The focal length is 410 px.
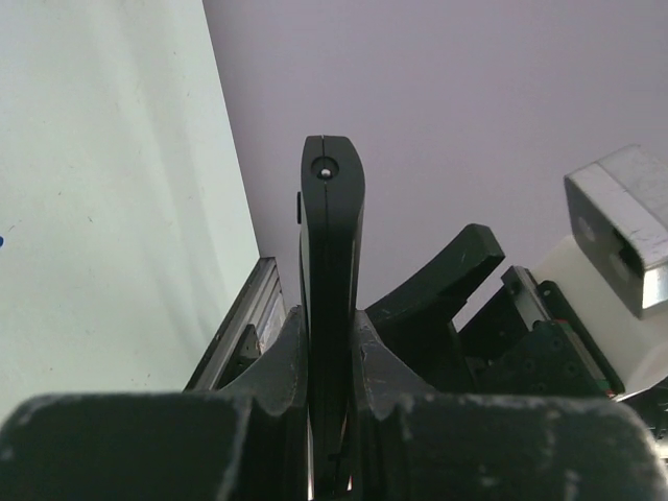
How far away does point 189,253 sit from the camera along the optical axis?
0.48 meters

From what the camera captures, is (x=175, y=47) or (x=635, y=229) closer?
(x=635, y=229)

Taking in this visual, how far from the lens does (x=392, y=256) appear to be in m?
0.81

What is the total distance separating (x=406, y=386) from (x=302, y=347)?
3.3 cm

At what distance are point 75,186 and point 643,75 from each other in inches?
31.19

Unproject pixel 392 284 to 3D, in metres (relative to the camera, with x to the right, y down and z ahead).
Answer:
(0.113, 0.063, 0.835)

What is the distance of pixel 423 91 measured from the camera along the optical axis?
0.67 m

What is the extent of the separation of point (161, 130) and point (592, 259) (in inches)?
16.83

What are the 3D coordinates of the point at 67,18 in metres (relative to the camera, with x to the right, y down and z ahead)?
(-0.210, -0.183, 0.314)

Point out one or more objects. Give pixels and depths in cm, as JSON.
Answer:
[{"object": "remote control", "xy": [333, 230], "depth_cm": 8.2}]

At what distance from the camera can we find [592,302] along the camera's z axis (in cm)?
15.2

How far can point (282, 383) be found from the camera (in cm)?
8.2

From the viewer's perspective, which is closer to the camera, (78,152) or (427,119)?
(78,152)

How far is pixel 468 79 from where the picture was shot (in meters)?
0.66

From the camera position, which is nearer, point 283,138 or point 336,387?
point 336,387

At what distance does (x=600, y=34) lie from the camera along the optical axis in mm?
616

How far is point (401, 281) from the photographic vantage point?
0.83 m

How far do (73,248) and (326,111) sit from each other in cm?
49.4
